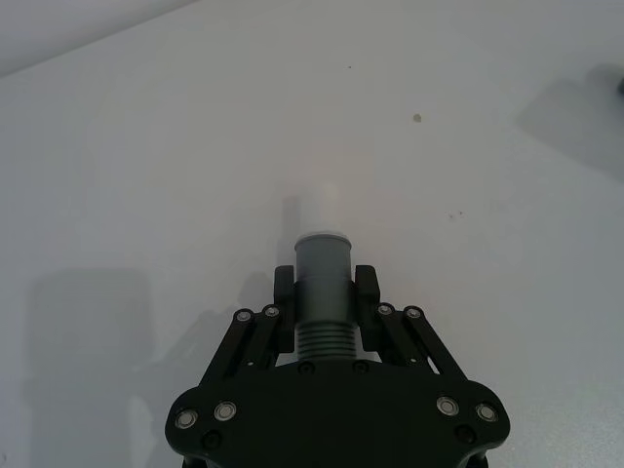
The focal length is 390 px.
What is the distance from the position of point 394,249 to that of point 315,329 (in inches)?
2.87

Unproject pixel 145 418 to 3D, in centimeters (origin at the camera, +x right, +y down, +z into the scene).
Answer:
(-7.3, 8.1, 16.8)

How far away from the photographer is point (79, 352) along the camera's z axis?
0.18m

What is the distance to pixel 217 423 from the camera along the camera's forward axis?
9.1cm

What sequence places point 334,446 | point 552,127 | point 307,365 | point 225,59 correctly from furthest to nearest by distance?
point 225,59 → point 552,127 → point 307,365 → point 334,446

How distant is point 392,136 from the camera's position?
23.4 centimetres

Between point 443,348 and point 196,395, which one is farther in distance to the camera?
point 443,348

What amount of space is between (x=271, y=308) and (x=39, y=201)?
0.17m

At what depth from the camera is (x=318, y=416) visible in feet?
0.30

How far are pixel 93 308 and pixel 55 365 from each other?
30 millimetres

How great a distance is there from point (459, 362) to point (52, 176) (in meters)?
0.25

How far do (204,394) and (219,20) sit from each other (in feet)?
0.91

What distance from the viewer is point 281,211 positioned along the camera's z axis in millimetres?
216

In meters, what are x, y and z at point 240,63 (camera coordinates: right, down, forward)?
(-0.050, -0.122, 0.272)

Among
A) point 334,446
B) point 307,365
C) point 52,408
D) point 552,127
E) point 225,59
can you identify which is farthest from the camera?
point 225,59

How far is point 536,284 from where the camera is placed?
0.19 meters

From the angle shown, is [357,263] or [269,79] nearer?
[357,263]

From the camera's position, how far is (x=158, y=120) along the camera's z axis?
9.97 inches

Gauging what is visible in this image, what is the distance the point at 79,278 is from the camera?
0.661 ft

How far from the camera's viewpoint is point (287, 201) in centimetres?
21.9

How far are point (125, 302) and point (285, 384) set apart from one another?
0.13 m

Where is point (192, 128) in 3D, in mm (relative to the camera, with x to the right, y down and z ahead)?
(-77, -70, 249)

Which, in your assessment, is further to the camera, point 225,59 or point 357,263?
point 225,59
